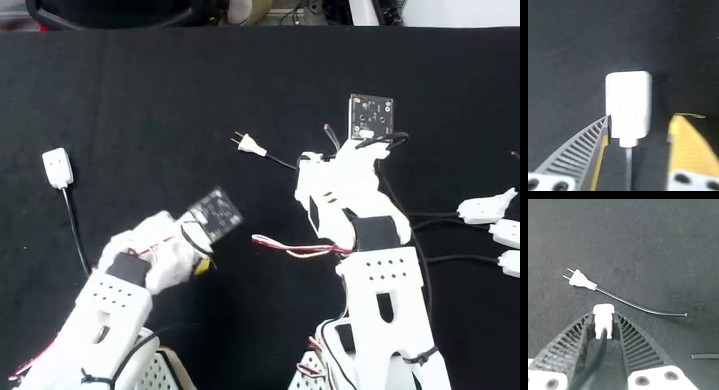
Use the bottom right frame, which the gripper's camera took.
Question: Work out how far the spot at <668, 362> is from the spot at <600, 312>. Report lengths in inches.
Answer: About 2.3 in apart.

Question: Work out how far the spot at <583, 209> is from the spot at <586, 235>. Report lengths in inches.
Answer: About 2.3 in apart.

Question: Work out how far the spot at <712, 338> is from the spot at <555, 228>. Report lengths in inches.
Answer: About 11.4 in apart.

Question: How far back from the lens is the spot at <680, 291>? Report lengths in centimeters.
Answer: It's about 24.2 cm away.

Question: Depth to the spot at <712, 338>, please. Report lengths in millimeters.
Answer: Close to 218 mm.

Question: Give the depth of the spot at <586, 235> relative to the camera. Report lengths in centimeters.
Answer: That's 29.3 cm.

